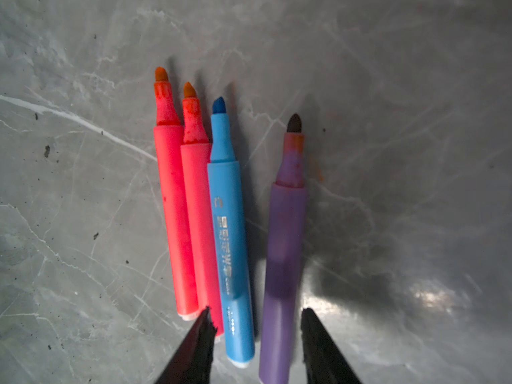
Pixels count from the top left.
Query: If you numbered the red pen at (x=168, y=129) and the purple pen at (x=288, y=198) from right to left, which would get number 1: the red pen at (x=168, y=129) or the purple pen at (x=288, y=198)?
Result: the purple pen
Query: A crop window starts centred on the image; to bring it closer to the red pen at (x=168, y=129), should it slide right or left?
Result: left
